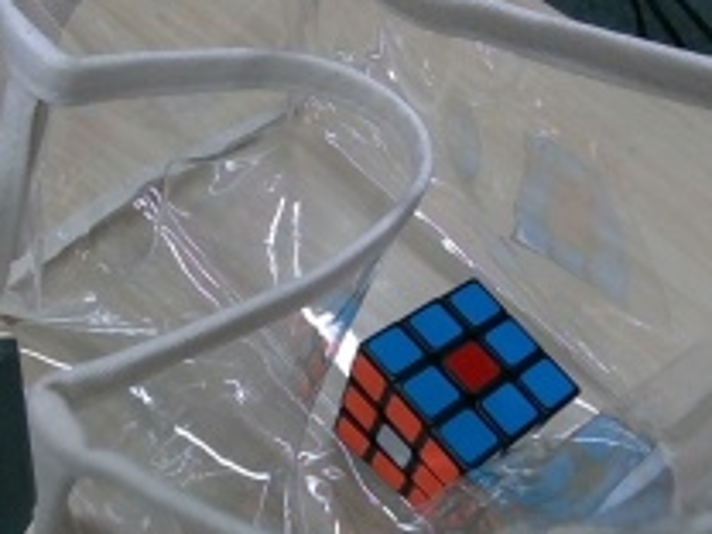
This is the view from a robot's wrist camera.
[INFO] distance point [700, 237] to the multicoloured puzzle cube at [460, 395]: 19.5 cm
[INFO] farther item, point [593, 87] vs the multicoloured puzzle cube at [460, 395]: point [593, 87]
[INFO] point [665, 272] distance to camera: 36.1 cm
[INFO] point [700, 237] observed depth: 37.6 cm
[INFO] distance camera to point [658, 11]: 152.6 cm
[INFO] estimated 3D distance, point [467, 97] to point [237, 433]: 22.4 cm
